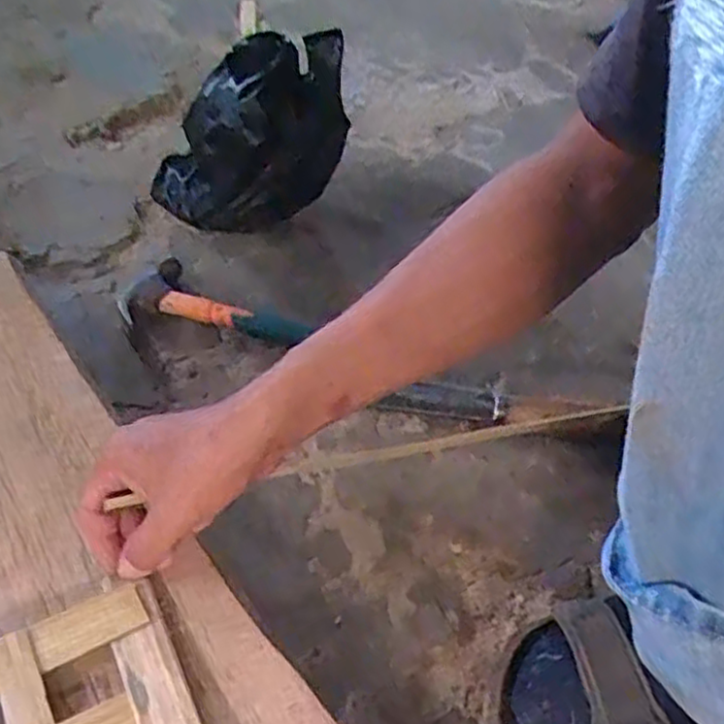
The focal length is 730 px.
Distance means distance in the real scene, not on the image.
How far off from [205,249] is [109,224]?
103 millimetres

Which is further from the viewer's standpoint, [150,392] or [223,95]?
[223,95]

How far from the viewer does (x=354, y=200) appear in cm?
82.0

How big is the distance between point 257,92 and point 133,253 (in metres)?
0.20

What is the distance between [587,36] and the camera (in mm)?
1405

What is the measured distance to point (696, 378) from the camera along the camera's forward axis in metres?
0.21

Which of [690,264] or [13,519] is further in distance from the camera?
[13,519]

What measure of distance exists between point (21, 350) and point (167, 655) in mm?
264

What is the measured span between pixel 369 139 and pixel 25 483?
64.3 cm

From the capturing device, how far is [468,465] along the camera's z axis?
21.92 inches

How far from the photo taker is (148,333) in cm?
62.6

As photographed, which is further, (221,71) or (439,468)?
(221,71)

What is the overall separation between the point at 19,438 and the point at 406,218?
0.50 metres

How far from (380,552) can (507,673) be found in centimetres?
12.0

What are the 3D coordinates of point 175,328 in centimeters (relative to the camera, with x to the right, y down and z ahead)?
(-16.4, -2.9, 63.8)

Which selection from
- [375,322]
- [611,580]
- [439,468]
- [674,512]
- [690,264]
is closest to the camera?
[690,264]

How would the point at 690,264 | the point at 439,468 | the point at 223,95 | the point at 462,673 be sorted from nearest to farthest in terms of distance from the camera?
the point at 690,264, the point at 462,673, the point at 439,468, the point at 223,95

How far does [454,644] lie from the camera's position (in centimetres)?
45.4

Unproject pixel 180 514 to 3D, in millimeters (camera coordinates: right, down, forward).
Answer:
(-95, 80, 378)

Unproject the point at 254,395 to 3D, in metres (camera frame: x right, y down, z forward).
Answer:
(-0.056, 0.018, 0.382)

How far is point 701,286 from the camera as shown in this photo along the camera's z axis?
0.633 feet

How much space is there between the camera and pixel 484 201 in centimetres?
40.8

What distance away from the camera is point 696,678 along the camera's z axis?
1.085ft
